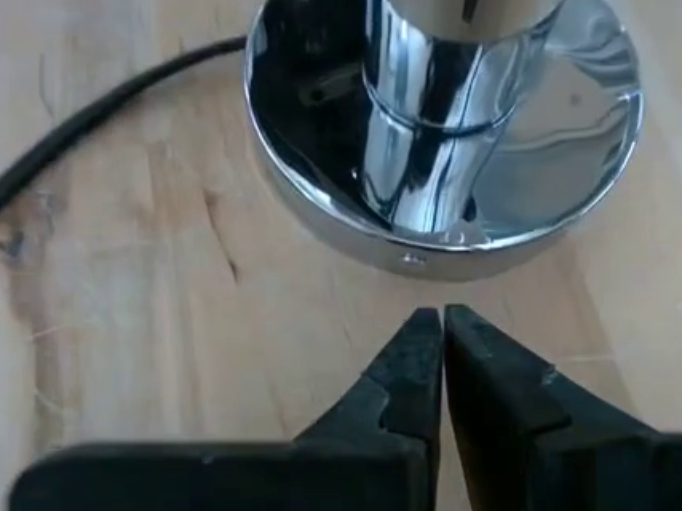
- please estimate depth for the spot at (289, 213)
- approximately 13.6 centimeters
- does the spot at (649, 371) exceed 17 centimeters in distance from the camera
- no
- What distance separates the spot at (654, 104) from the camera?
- approximately 14.4 centimeters
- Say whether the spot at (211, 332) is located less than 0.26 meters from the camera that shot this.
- yes
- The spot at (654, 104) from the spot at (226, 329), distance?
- approximately 13.6 centimeters
